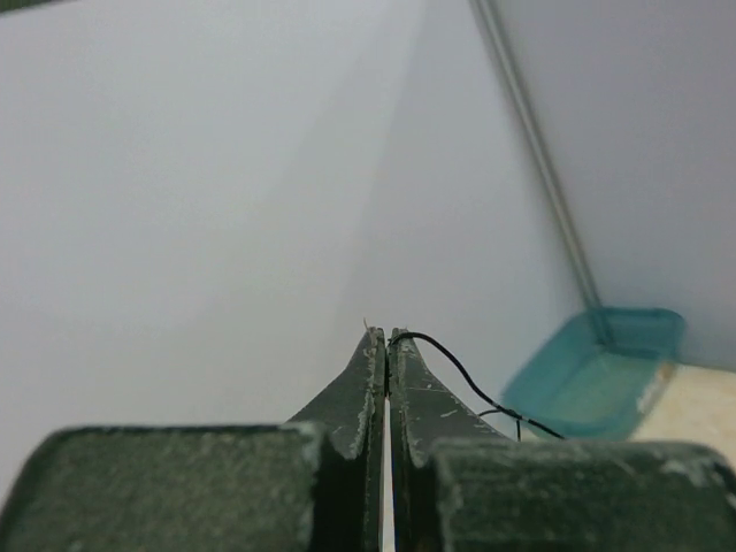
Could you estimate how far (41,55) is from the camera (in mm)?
597

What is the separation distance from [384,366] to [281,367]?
65.2 cm

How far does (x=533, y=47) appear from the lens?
0.91 meters

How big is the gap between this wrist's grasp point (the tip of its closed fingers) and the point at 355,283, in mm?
659

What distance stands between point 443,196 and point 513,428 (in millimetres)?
478

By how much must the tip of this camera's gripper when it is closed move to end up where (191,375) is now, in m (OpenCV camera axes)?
(-0.246, 0.116, 0.535)

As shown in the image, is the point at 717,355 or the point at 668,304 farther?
the point at 668,304

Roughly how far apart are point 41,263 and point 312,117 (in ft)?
1.36

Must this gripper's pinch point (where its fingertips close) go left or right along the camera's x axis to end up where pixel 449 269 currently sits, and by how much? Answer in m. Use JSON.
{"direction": "right", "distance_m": 0.142}

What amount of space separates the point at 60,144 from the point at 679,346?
3.415ft

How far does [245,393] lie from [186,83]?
43.7cm

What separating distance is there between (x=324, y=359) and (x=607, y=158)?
63.1 centimetres

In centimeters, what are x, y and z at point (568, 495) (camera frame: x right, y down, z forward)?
(1.3, 1.4, 3.2)

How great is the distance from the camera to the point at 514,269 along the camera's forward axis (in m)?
0.99

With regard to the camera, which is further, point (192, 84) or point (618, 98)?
point (618, 98)

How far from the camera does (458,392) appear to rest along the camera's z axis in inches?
36.03

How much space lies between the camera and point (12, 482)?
0.59 meters

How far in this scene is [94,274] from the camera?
2.059 feet

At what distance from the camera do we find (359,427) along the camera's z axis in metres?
0.08

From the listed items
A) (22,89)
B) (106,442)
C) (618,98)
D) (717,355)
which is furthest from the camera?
(717,355)

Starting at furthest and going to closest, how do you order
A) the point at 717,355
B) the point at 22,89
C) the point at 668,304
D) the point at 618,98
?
the point at 668,304
the point at 717,355
the point at 618,98
the point at 22,89

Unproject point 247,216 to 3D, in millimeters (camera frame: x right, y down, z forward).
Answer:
(-172, -85, 721)

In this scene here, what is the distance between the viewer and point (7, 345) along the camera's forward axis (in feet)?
1.92

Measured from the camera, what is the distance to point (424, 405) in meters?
0.09

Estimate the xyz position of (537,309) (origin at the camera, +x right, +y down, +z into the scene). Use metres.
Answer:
(0.356, 0.071, 1.028)

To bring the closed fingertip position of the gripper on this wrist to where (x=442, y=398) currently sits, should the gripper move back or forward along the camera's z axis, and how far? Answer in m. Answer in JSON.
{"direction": "back", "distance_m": 0.054}

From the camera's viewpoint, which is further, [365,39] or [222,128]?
[365,39]
